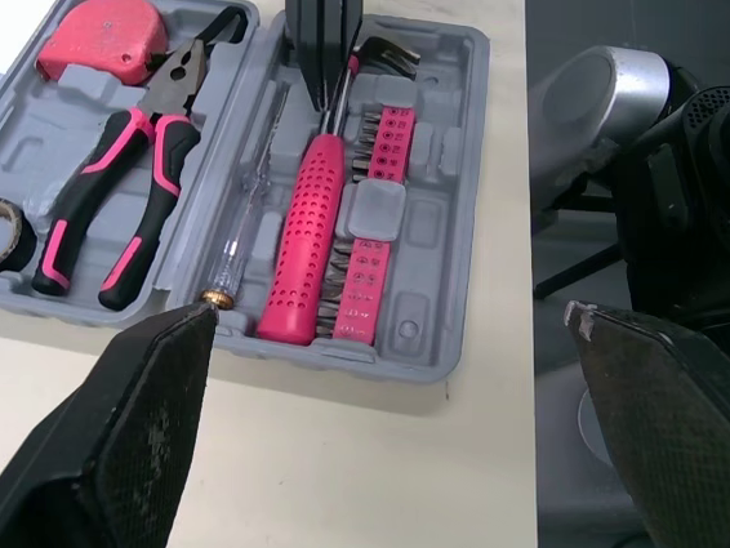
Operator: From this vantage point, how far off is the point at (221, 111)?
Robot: Approx. 254 mm.
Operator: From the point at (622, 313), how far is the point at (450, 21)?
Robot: Approx. 274 mm.
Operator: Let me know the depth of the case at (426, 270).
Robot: Approx. 230 mm.
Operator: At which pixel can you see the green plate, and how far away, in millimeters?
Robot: Not visible.
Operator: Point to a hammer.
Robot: (311, 235)
